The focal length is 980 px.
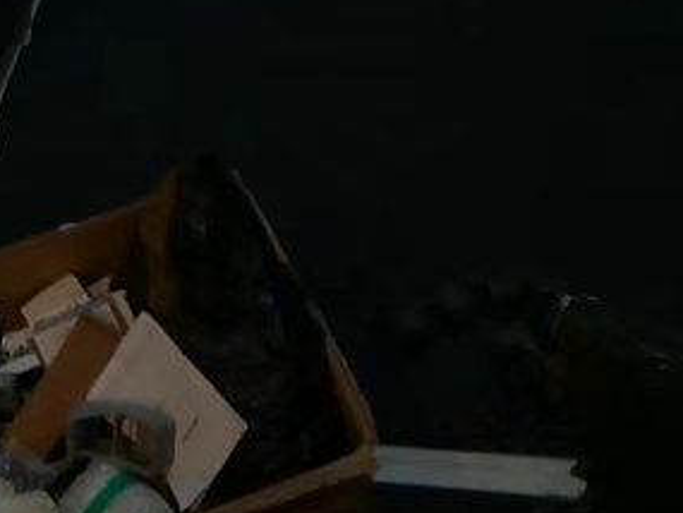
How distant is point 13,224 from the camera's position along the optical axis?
1.069 meters

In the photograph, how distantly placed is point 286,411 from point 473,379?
0.245m

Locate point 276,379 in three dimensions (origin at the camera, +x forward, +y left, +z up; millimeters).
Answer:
(770, 52, -94)

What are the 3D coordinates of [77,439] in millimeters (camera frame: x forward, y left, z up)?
(802, 218, -152)

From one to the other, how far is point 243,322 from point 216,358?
35mm

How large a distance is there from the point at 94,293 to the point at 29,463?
173mm

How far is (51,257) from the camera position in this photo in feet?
2.872

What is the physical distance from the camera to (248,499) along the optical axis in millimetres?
717

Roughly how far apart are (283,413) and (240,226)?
0.158m

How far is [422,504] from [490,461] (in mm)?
71

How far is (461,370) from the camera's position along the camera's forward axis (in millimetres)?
955

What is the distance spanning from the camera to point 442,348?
0.968 m

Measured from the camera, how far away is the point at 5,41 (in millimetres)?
1209

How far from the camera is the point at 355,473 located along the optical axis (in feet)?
2.384

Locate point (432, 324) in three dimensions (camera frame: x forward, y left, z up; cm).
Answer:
(97.7, -8.4, -6.4)

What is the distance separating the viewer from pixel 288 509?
0.746 metres

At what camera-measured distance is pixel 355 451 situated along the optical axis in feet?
2.406

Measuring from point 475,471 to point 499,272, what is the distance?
0.207 meters
